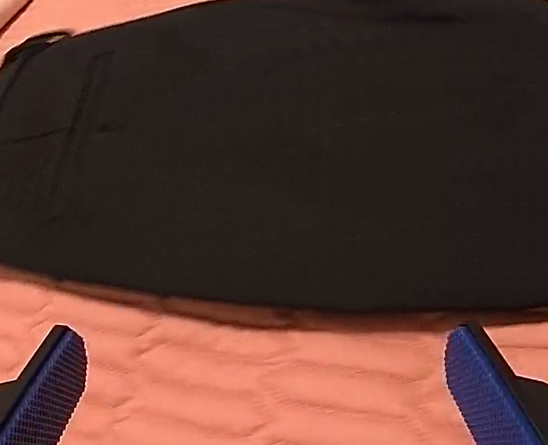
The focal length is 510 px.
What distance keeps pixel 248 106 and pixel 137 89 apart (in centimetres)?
7.5

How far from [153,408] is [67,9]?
420 millimetres

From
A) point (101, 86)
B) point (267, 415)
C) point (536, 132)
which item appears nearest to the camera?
point (267, 415)

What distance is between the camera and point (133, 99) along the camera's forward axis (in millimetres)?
310

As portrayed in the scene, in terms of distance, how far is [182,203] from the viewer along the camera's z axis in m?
0.265

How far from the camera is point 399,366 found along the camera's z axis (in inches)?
8.23

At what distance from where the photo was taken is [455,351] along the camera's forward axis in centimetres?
11.1

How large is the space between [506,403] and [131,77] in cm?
30.2

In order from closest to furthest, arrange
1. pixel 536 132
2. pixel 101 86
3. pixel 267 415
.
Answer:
pixel 267 415, pixel 536 132, pixel 101 86

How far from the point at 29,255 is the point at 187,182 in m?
0.099

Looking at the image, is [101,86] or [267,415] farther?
[101,86]

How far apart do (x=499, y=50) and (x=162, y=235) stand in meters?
0.224

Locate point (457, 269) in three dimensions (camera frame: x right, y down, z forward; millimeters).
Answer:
(81, 21, 219)

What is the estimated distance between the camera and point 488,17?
1.013 feet

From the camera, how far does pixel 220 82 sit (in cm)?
31.2

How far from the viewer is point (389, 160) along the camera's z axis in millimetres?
263

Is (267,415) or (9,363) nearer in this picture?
(267,415)

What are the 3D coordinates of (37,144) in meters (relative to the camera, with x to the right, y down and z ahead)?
(-0.152, -0.049, 0.306)

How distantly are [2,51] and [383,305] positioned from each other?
443 mm

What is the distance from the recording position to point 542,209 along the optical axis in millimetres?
220

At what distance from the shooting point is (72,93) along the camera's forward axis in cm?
32.3

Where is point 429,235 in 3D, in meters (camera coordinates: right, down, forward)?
(0.072, 0.006, 0.233)
